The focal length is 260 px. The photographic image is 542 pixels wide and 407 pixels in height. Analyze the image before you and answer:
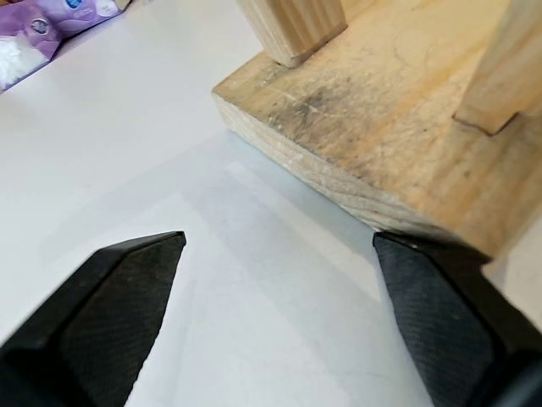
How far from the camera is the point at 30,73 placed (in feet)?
1.284

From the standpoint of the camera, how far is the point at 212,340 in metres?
0.096

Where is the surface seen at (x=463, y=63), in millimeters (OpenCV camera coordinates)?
(69, -59, 95)

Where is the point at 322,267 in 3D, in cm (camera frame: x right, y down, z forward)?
(1.7, 1.7, 9.8)

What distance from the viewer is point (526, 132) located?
0.075 metres

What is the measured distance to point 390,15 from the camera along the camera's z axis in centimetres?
12.4

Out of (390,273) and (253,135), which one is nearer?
(390,273)

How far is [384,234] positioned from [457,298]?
0.134 ft

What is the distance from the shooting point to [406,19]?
0.389 ft

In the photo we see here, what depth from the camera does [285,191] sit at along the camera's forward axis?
12.2 cm

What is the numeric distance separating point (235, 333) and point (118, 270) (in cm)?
4.9

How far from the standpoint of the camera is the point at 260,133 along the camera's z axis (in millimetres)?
127

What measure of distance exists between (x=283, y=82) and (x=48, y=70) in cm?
42.8

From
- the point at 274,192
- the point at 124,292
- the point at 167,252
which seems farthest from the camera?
the point at 274,192

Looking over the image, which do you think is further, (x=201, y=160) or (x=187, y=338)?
(x=201, y=160)

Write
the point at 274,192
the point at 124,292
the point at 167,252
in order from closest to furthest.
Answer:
the point at 124,292, the point at 167,252, the point at 274,192

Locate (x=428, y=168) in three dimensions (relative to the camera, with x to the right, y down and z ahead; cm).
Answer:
(4.7, -1.7, 8.0)

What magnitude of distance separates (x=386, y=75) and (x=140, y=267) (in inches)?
4.51

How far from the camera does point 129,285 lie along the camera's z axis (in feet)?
0.217

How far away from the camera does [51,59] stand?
39.5cm

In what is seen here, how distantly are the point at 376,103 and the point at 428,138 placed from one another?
0.026 metres

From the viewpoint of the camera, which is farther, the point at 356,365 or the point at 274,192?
the point at 274,192
